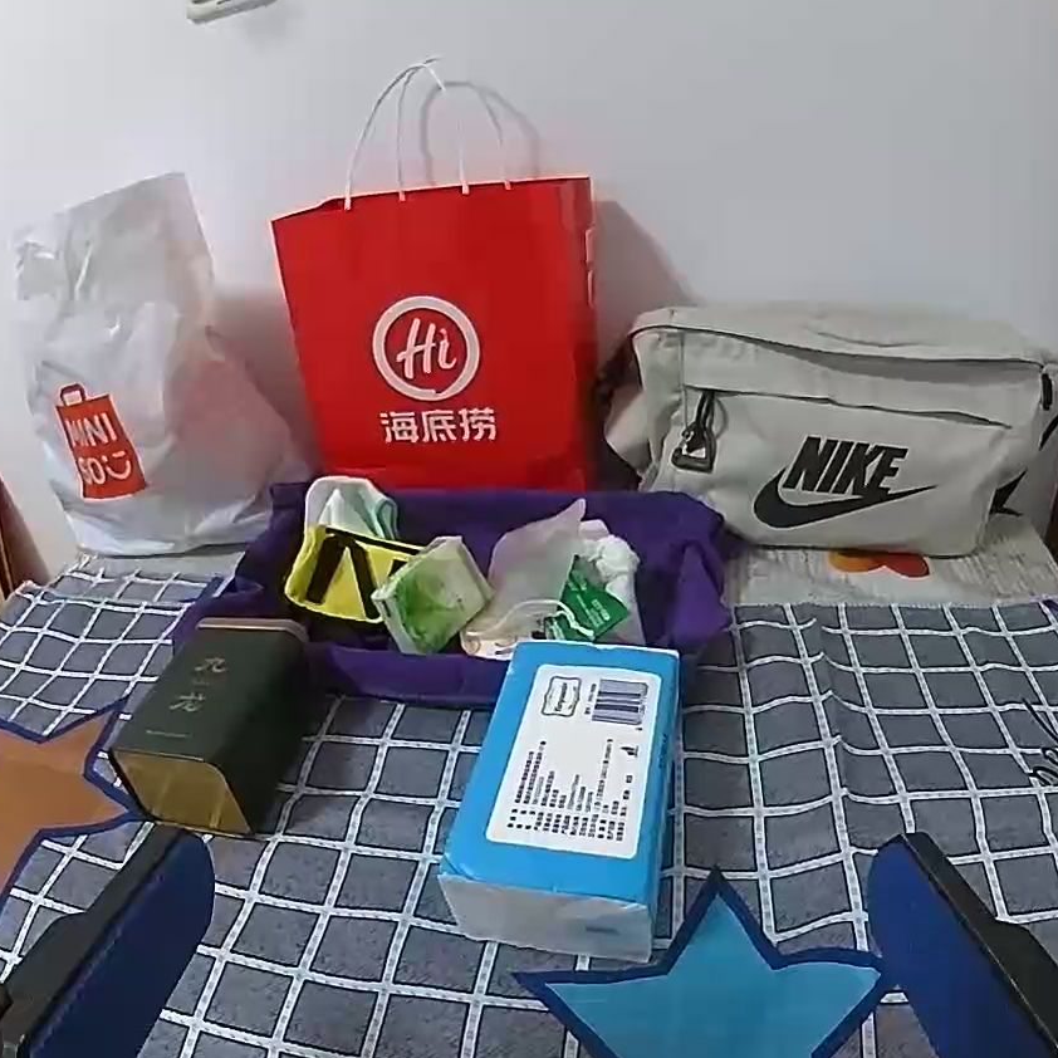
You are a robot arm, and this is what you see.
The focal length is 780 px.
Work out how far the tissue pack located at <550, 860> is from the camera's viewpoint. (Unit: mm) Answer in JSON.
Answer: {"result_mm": 306}
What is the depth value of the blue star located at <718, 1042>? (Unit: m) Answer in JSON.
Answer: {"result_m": 0.280}
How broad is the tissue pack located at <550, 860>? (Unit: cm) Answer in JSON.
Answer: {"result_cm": 8.9}
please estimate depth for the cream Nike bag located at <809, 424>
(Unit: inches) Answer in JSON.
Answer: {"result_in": 20.9}
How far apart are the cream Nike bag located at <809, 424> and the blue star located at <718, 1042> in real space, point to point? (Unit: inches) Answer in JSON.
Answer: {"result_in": 16.6}
